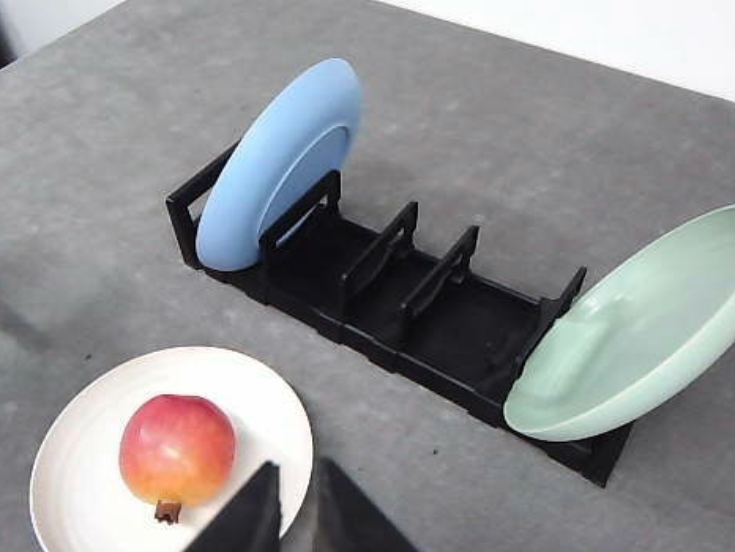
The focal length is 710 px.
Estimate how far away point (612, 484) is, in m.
0.48
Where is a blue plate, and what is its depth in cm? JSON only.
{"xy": [302, 138], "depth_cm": 51.1}
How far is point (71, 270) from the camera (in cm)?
67.4
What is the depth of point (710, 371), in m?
0.53
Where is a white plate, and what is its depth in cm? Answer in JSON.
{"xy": [101, 537], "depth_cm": 49.0}
